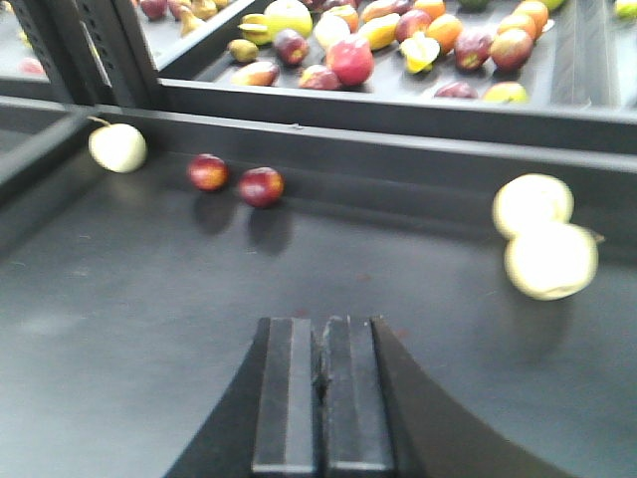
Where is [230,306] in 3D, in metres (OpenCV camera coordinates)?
(-0.110, 0.107, 0.615)

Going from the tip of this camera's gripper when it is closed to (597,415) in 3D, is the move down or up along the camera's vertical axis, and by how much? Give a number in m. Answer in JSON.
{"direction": "down", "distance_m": 0.151}

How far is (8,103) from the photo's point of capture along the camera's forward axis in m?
1.028

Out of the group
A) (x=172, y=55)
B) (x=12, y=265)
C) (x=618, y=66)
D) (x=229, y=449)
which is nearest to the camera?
(x=229, y=449)

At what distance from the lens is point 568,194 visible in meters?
0.672

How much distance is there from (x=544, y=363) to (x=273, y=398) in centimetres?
49.8

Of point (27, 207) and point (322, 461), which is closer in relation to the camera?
point (322, 461)

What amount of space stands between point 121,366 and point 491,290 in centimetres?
43.8

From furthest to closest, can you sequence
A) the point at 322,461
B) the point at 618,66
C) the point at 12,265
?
the point at 618,66
the point at 12,265
the point at 322,461

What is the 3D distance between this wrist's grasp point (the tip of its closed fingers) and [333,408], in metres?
0.023

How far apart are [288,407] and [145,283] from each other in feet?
2.063

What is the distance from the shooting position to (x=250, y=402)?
0.310 feet

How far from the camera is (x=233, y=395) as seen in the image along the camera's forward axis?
9.7 centimetres

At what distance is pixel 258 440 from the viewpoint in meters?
0.072

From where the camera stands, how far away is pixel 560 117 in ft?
2.382

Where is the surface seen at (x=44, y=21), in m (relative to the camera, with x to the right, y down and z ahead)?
(-0.492, -0.359, 0.889)

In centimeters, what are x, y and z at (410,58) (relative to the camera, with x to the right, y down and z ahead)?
(19.2, -33.8, 102.4)

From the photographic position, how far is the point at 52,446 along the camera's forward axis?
49.7 centimetres

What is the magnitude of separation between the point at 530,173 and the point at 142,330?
54.7 centimetres

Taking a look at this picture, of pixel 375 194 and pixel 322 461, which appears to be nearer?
pixel 322 461

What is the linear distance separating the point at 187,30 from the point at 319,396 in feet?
4.483

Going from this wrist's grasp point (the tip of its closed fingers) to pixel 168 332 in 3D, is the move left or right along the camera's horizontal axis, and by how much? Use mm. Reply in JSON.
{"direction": "left", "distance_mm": 180}

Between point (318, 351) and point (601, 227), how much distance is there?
0.654 metres

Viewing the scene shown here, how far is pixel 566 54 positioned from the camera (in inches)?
37.80

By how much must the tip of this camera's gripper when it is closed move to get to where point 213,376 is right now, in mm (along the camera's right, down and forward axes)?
(-114, 141, 418)

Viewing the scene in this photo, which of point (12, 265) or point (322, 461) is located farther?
point (12, 265)

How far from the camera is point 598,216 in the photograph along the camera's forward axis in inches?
25.92
